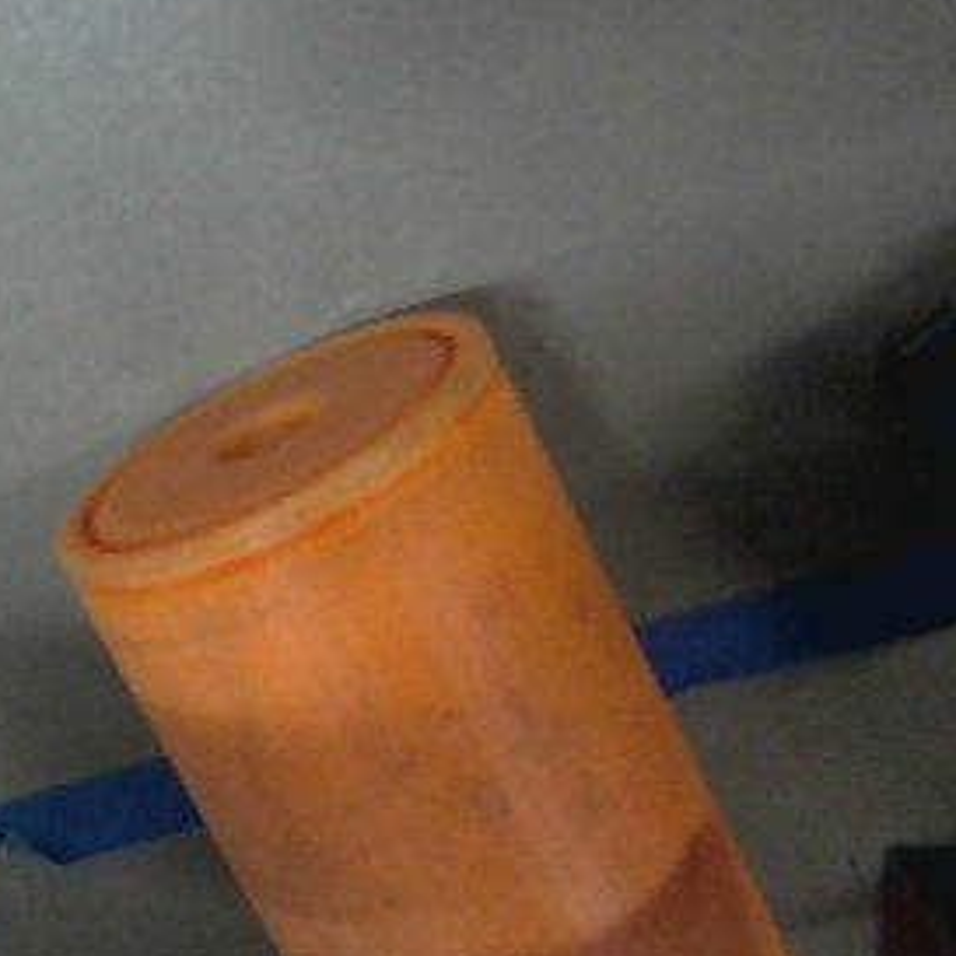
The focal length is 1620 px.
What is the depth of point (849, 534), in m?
0.18
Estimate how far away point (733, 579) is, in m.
0.18
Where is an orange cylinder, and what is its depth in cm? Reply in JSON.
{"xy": [348, 593], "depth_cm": 13.6}
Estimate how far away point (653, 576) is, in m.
0.18
